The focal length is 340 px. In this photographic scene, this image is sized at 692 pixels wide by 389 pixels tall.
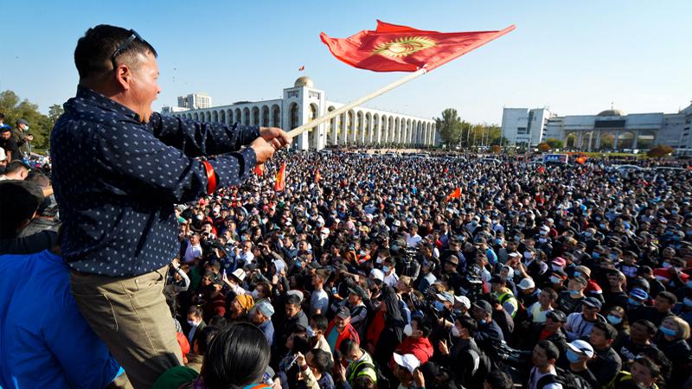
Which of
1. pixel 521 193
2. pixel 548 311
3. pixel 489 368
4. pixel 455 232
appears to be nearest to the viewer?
pixel 489 368

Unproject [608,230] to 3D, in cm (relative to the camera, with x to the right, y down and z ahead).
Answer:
(749, 102, 967)

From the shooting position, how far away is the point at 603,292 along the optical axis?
5840 mm

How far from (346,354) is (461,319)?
4.52 ft

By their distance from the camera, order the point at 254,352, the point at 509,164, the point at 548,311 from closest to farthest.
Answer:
the point at 254,352 < the point at 548,311 < the point at 509,164

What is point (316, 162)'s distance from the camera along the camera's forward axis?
3038 centimetres

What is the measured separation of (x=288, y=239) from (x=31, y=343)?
6593mm

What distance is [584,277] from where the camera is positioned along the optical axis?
18.0 feet

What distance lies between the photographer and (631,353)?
3.97 metres

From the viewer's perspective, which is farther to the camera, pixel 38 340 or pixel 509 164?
pixel 509 164

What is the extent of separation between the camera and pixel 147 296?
1.49 m

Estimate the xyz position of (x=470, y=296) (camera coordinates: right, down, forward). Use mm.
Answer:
(1915, 1570, 5195)

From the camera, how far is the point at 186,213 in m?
10.7

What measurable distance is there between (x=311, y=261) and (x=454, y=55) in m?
4.64

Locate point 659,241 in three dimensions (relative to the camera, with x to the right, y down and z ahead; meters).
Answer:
(8.09, 1.22, 8.75)

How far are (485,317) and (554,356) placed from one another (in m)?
0.99

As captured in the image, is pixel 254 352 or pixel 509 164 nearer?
pixel 254 352

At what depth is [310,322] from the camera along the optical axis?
4281 mm

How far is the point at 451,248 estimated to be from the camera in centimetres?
777

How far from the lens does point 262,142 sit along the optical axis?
5.60ft

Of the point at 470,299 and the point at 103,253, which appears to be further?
the point at 470,299

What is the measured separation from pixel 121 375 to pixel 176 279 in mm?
3805

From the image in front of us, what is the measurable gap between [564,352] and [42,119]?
191 feet
